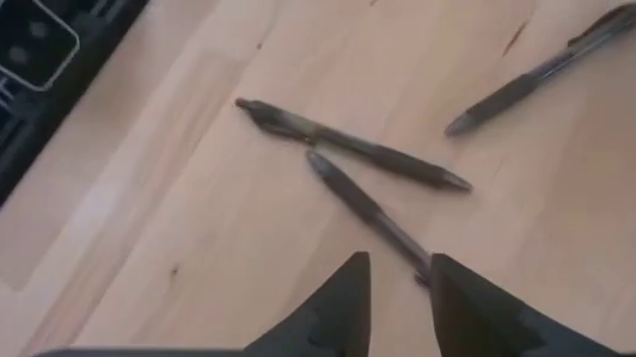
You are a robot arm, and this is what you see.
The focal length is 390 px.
Determine whether the black rubber grip at (x=523, y=85) is within 28 centimeters of the end-effector fingertips.
=> yep
To line the hand up with the black pen at (x=281, y=123), how far left or right, and how far up or down? Tell me briefly.
=> Correction is 5.4 centimeters to the left and 2.5 centimeters up.
What's the forward offset of the black pen at (x=281, y=123) from the fingertips along the tool axis? Tell me briefly.
=> 13.1 centimeters or so.
